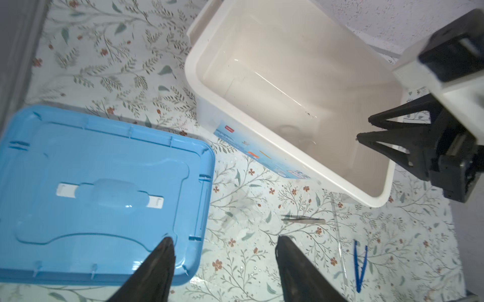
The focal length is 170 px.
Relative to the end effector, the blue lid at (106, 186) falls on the left.
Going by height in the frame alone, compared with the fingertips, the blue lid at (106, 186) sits higher.
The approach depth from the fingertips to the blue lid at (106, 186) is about 17.8 cm.
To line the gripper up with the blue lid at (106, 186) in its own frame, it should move 20.6 cm to the left and 9.8 cm down.
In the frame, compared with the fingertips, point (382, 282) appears lower.
